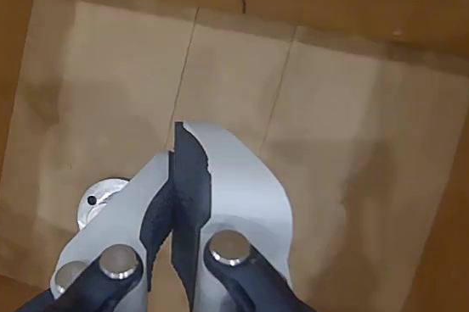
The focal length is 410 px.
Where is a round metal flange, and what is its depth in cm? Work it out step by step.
Pixel: (87, 202)
Edge pixels: (77, 216), (115, 177)
Apparent size = sqrt((115 - 77)**2 + (216 - 177)**2) = 54 px
Real size ~ 3.9 cm
Distance from the camera = focal length * real size / apparent size = 410 * 3.9 / 54 = 29.6 cm
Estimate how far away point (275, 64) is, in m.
0.26
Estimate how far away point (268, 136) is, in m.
0.26
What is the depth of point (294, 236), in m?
0.27
